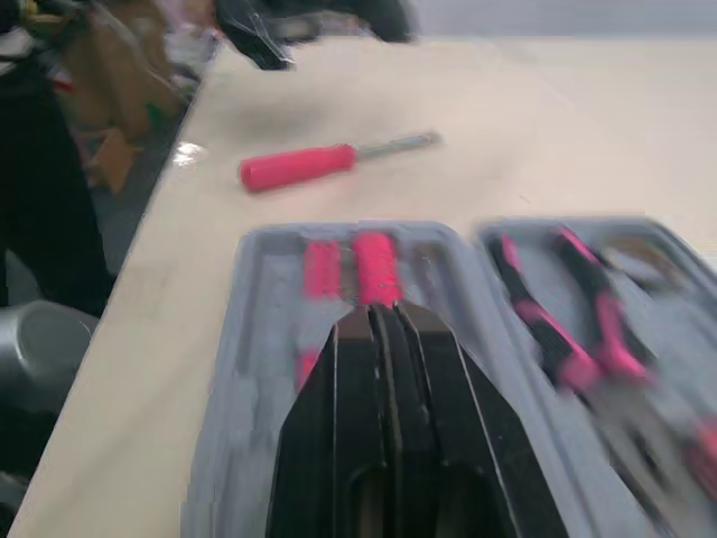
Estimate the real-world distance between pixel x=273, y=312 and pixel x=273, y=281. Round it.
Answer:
1 inch
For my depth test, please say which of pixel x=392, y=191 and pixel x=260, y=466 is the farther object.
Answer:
pixel x=392, y=191
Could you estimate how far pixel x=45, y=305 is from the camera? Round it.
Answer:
14 inches
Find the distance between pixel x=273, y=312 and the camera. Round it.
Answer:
9 inches
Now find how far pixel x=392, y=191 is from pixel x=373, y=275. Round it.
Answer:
4 inches
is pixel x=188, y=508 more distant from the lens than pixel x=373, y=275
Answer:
no
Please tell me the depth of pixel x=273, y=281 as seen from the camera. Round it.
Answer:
9 inches
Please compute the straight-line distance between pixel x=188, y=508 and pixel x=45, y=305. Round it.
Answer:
12 inches
